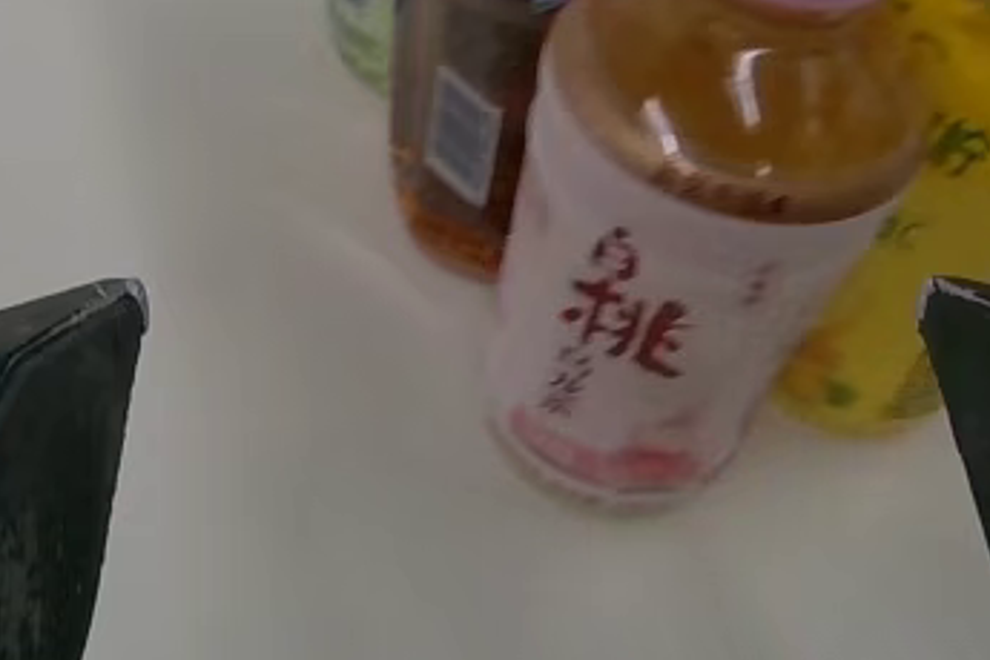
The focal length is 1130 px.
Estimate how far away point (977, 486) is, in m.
0.095
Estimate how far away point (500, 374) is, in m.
0.236
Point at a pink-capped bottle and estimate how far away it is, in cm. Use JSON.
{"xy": [730, 110], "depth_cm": 16.3}
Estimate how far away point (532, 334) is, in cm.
21.5
